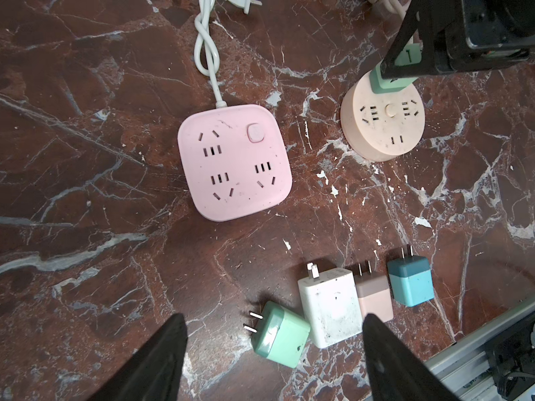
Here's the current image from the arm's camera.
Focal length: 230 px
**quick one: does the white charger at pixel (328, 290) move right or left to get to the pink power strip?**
Left

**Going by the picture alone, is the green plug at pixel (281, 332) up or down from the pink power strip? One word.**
Down

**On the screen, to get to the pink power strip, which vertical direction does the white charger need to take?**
Up

